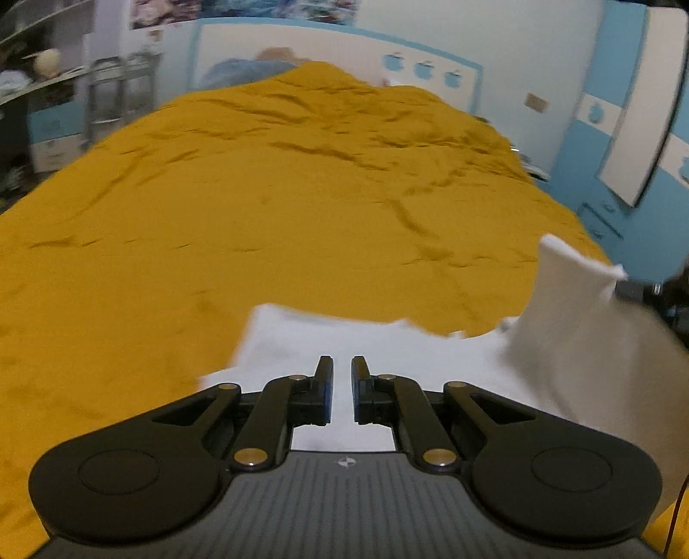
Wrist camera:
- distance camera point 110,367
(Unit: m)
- The distance from the camera to point 110,367 is 0.228 m.
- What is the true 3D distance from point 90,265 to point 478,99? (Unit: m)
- A straight line from point 90,265 to point 478,99 would be 1.887 m long.
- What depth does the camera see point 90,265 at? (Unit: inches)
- Point 90,265 has a depth from the camera of 12.3 in.
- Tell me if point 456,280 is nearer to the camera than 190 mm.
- Nope
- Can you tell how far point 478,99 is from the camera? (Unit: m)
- The distance between the lens and point 478,99 is 1.474 m.
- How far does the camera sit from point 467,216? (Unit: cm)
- Seen from the camera, point 467,216 lies at a depth of 60.6 cm.
